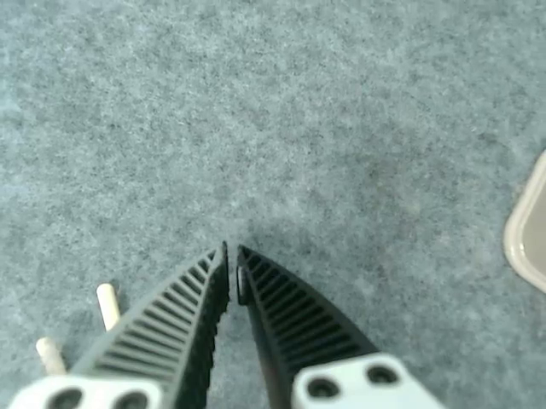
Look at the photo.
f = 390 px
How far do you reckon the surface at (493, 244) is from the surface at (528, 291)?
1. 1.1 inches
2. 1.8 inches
1

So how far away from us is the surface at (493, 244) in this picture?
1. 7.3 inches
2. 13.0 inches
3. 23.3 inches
1

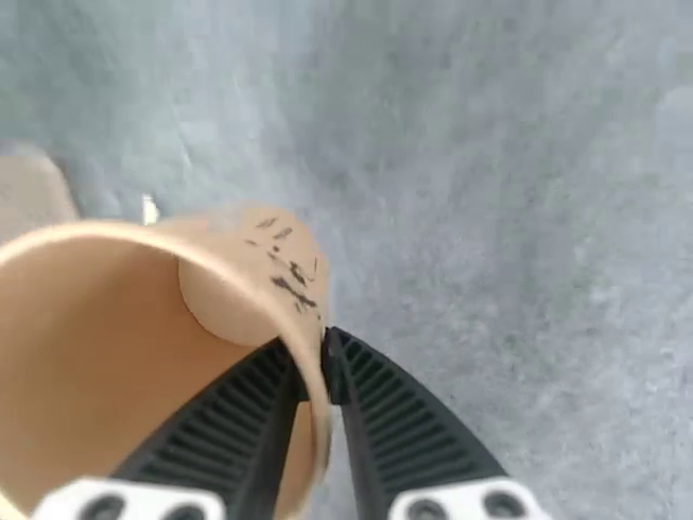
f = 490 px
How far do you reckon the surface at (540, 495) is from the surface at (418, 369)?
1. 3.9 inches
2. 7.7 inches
1

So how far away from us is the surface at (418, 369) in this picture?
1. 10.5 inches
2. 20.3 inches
1

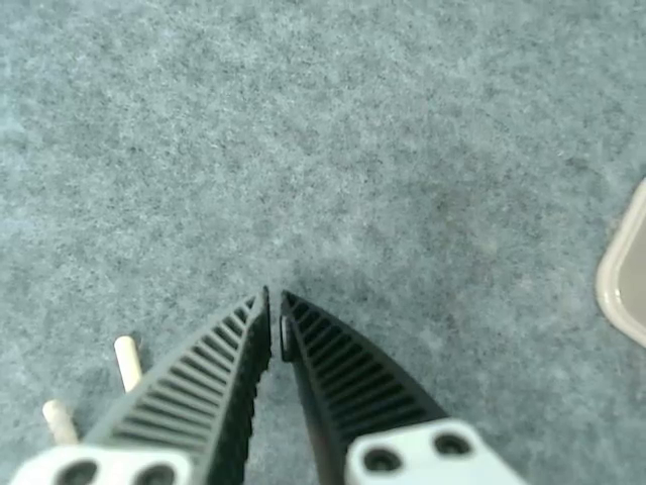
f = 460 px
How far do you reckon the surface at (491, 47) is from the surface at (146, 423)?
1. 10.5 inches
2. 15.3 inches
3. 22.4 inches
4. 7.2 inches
4

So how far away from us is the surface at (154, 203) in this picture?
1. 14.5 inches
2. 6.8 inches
2

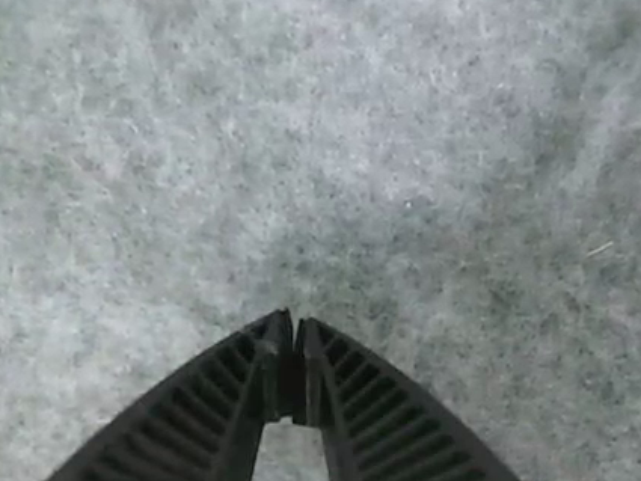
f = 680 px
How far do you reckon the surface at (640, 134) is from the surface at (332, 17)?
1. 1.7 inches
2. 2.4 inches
2

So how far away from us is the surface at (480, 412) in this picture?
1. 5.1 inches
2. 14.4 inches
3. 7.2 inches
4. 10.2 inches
1

